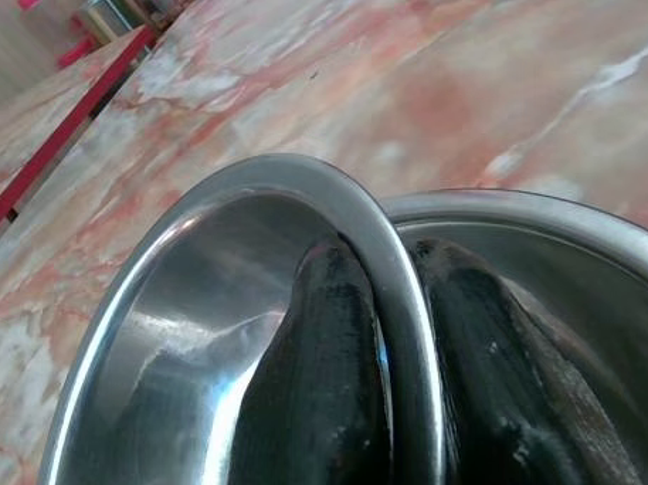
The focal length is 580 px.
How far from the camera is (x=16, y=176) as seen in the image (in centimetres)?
66.8

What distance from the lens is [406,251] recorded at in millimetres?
80

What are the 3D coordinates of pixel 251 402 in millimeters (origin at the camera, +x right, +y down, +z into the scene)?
(-8, 18, 65)

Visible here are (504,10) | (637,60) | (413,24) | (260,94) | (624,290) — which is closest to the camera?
(624,290)

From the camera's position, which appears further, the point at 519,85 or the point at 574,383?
the point at 519,85

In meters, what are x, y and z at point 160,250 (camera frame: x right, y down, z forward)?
(-0.041, 0.002, 0.143)

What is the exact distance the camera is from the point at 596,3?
0.883 feet

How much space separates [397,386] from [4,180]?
726 mm

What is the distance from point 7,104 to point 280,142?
973mm

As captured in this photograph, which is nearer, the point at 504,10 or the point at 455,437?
the point at 455,437

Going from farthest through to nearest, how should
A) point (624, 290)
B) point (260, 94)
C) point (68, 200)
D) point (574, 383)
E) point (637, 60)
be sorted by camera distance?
point (68, 200), point (260, 94), point (637, 60), point (624, 290), point (574, 383)

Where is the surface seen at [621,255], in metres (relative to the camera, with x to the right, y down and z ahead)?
(0.062, 0.003, 0.118)

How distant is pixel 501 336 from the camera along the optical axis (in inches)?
2.58

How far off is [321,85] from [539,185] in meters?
0.203

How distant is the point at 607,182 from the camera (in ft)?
0.628

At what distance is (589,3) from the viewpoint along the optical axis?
272 millimetres

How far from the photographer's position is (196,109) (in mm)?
480

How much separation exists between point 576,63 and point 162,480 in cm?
22.8

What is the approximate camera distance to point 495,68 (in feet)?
0.903

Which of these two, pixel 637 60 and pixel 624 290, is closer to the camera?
pixel 624 290

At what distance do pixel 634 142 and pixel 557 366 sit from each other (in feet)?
0.538

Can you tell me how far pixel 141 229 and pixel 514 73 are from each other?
24.3cm

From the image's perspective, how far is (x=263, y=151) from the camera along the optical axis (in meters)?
0.353
